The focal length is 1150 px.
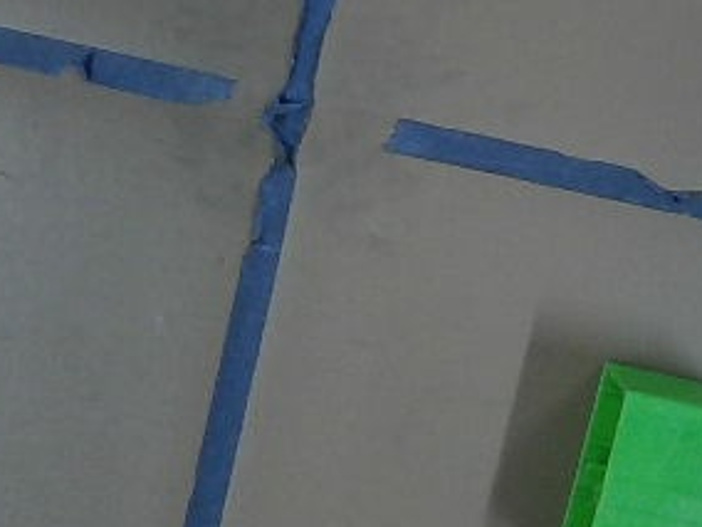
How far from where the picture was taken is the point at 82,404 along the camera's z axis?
344mm

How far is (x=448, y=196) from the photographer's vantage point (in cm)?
32.9

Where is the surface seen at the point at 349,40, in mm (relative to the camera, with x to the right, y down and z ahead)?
(0, -63, 323)

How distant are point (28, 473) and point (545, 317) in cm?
15.5

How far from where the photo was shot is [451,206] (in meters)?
0.329

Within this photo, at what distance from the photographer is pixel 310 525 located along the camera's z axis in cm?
34.7

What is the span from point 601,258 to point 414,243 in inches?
2.16

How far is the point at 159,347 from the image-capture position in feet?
1.117

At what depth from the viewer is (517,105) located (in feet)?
1.061

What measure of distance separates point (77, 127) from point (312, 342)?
90 mm

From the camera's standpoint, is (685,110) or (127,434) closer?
(685,110)

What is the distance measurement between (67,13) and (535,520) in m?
0.198

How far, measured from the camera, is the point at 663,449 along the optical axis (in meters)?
0.304

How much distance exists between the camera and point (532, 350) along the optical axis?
0.335 m

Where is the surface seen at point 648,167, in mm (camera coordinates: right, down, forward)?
(86, -28, 325)

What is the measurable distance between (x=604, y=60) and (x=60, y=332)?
0.568 feet

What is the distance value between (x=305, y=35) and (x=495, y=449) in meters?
0.132

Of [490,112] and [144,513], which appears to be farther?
[144,513]

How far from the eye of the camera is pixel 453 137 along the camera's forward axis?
0.326 meters

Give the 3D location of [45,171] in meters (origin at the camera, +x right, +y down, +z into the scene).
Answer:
(-0.085, -0.026, 0.333)
